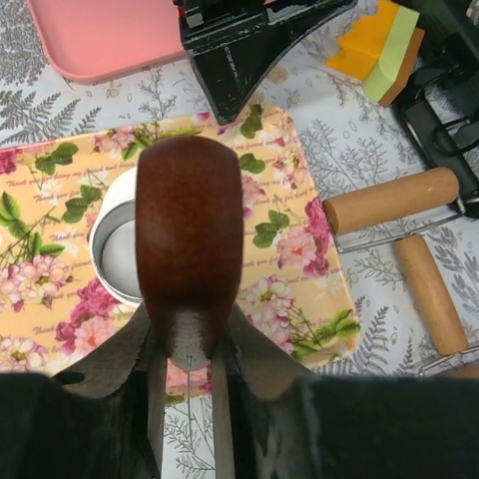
From the viewpoint of this photo, the yellow floral tray at (27, 311) is 31.5 cm away.
For the wooden rolling pin at (368, 207) versus the dark wooden handle at (189, 204), closer to the camera is the dark wooden handle.
The real-world length of the wooden rolling pin at (368, 207) comes to approximately 10.7 cm.
distance from the wooden rolling pin at (368, 207) to the yellow floral tray at (27, 311) is roughly 26.7 cm
The real width of the wooden rolling pin at (368, 207) is roughly 3.0 cm.
